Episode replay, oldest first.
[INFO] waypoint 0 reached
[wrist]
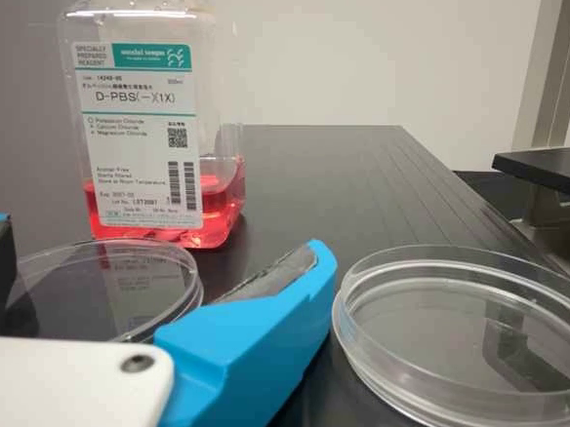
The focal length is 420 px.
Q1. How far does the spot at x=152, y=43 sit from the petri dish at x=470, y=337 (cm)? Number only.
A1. 17.0

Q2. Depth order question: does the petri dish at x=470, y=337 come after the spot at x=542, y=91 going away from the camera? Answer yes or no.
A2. No.

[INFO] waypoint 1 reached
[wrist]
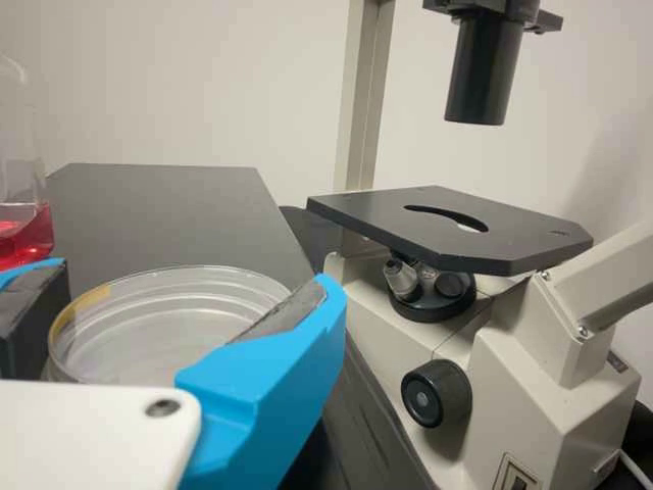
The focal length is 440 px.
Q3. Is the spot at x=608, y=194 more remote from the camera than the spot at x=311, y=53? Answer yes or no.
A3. No.

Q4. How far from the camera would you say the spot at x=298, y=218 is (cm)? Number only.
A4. 83.4

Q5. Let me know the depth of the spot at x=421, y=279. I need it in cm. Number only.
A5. 36.5

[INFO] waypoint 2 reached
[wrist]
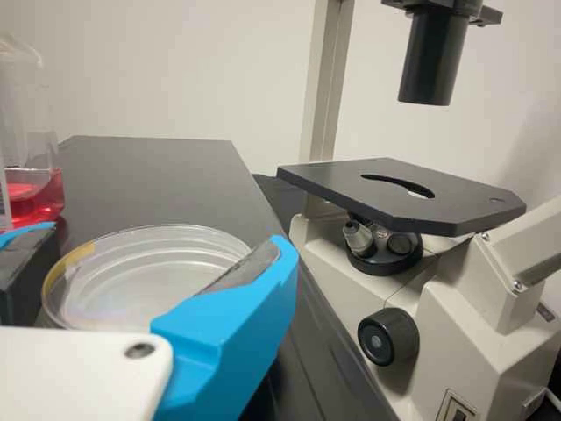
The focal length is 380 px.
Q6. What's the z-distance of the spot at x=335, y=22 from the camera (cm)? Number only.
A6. 39.9

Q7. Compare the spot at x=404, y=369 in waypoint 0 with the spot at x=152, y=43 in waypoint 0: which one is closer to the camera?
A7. spot at x=404, y=369 in waypoint 0

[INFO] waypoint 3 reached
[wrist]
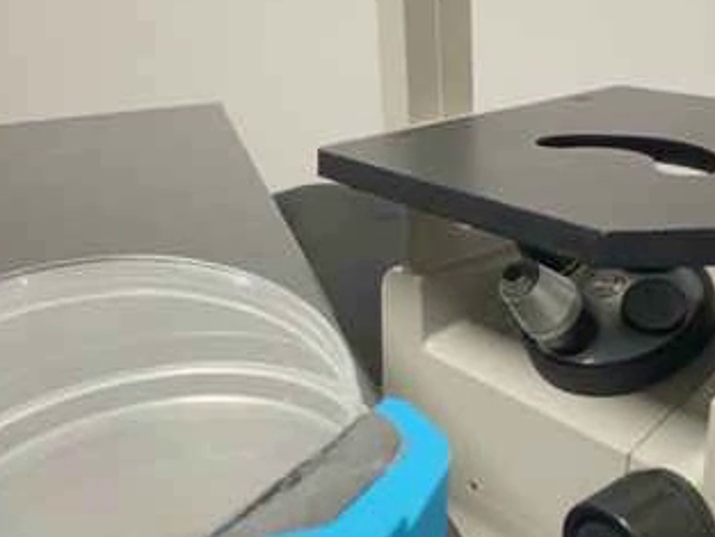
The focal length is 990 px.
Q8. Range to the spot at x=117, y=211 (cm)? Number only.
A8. 41.2

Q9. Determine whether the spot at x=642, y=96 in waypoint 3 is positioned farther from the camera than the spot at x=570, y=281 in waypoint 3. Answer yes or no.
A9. Yes.

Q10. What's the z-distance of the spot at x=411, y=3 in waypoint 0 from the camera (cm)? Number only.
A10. 72.3

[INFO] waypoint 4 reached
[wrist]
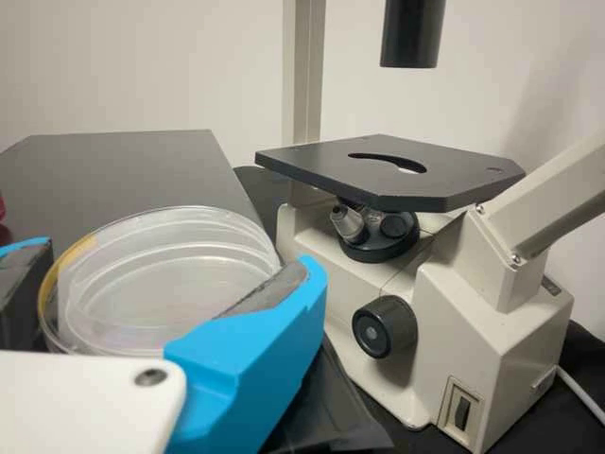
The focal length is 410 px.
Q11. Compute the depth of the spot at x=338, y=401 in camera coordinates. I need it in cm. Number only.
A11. 13.8

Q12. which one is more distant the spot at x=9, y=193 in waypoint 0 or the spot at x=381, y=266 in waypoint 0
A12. spot at x=9, y=193 in waypoint 0

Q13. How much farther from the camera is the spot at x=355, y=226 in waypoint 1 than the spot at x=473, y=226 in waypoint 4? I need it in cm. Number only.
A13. 6.0

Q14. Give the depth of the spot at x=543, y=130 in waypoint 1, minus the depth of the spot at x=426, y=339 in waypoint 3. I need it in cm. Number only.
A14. 9.3

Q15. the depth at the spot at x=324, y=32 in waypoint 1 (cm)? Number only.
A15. 80.1

